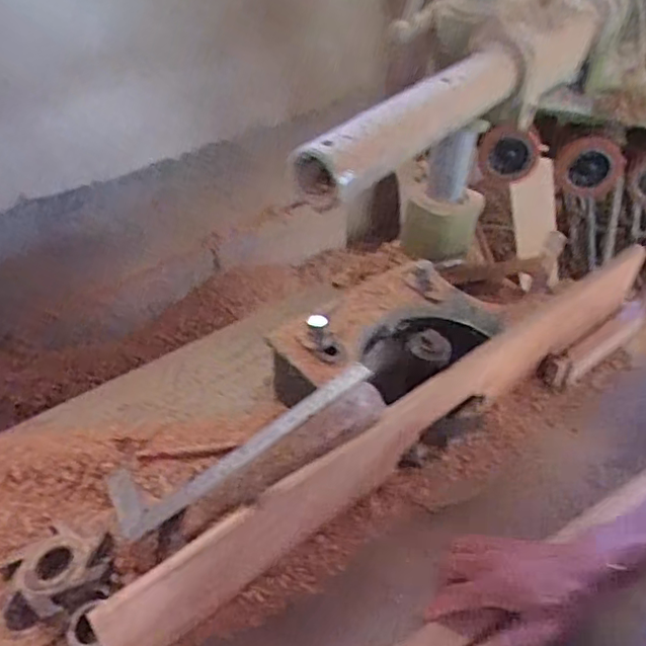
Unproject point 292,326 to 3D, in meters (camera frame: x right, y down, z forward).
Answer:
(-0.037, 0.004, 0.736)

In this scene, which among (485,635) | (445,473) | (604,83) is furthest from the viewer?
(604,83)

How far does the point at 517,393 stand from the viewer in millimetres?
813

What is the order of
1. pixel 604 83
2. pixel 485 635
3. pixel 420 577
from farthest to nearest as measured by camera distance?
pixel 604 83, pixel 420 577, pixel 485 635

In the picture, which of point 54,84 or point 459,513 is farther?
point 54,84

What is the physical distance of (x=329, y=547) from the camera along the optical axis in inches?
25.75

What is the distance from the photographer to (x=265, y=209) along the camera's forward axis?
5.129ft

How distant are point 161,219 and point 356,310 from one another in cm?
80.0

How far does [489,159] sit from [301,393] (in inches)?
27.30

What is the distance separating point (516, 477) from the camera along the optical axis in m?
0.733

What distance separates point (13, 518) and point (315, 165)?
0.499 meters

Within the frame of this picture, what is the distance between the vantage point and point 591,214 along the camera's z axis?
73.31 inches

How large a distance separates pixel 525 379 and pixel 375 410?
1.327 feet

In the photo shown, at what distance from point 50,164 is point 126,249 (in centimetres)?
28.1

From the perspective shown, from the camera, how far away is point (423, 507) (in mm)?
697

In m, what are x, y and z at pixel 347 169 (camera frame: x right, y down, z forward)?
(0.021, -0.129, 0.518)

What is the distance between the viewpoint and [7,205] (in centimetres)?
118.2

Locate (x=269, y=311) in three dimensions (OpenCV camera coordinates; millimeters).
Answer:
(-81, -18, 936)

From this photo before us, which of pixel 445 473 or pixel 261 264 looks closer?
pixel 445 473

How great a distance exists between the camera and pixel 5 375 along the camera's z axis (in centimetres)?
131.9

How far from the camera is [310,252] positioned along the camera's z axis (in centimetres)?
167.6

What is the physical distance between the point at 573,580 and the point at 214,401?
469 millimetres

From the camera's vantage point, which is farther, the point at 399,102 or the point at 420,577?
the point at 420,577
